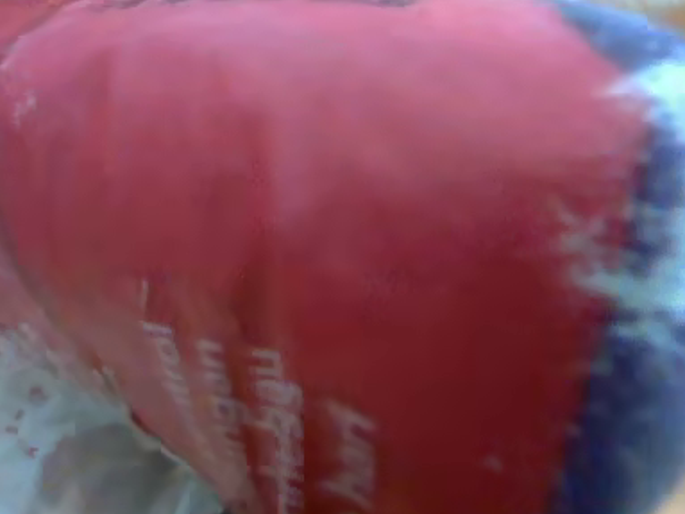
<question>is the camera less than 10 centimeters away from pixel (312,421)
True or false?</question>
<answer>true</answer>
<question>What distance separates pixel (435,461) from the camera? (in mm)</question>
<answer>54 millimeters</answer>
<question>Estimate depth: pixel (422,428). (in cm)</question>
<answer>5.4 centimeters</answer>
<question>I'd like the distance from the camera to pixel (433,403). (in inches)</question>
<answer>2.1 inches</answer>
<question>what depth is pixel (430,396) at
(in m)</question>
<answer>0.053 meters</answer>
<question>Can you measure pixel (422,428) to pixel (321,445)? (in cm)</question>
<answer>1.1 centimeters</answer>
